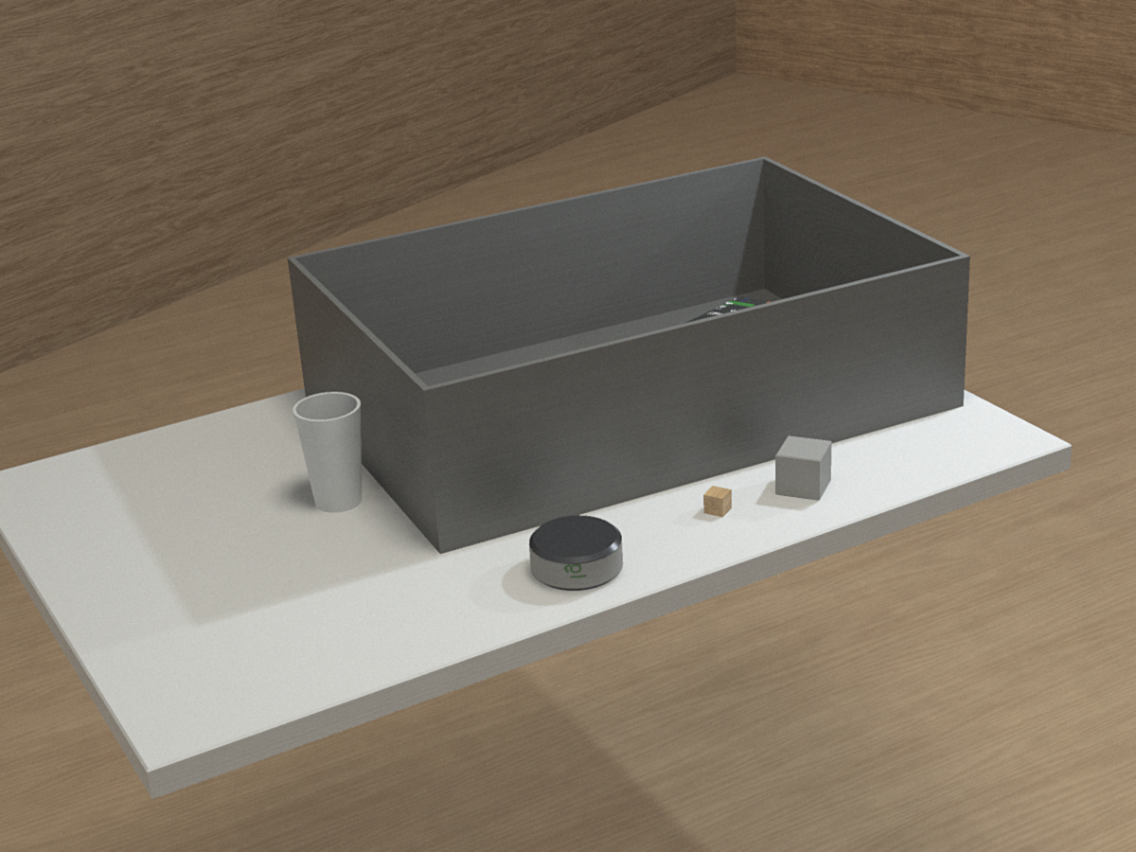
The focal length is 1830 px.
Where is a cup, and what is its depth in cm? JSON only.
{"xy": [331, 449], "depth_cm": 176.3}
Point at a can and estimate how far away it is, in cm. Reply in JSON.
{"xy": [576, 553], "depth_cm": 163.4}
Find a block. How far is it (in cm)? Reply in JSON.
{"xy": [718, 501], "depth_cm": 174.4}
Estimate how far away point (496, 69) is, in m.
5.27
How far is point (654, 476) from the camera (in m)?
1.79
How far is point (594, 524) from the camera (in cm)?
167.8
